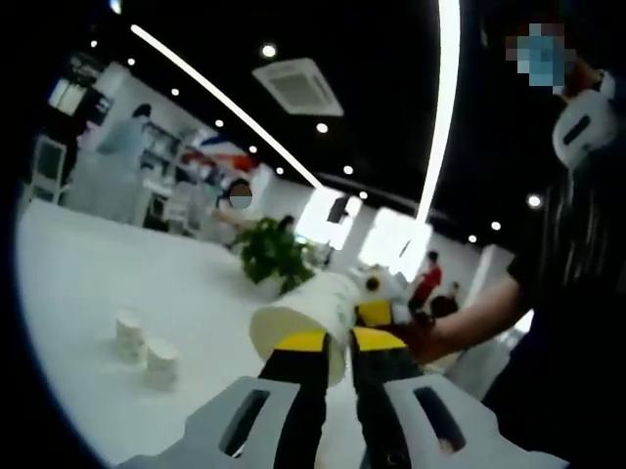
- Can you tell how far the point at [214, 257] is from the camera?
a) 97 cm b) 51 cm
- a) 97 cm
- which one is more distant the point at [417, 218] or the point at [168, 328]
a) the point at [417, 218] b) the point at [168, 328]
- a) the point at [417, 218]
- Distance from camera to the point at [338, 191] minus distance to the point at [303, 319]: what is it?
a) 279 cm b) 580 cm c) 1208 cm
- b) 580 cm
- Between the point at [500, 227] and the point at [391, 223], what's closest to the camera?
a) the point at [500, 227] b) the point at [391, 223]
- a) the point at [500, 227]
